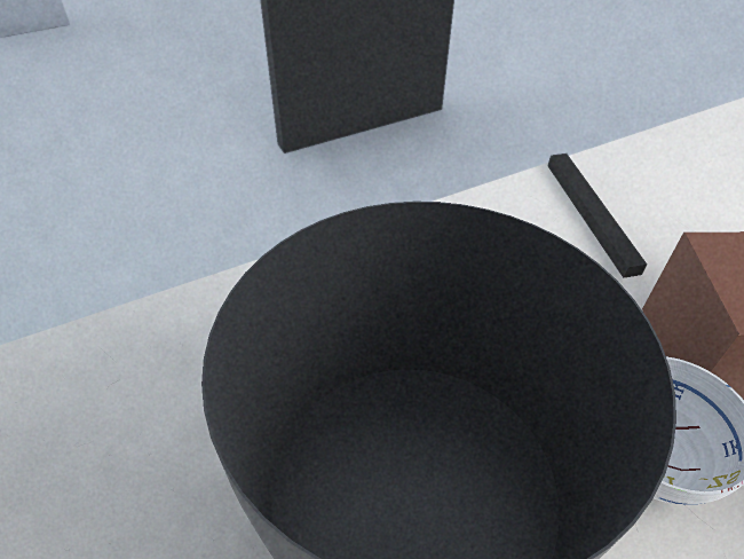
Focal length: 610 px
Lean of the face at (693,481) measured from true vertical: 48°
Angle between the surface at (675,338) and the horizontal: 90°
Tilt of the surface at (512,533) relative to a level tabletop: 0°
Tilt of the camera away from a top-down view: 43°
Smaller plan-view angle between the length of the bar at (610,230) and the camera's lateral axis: 77°
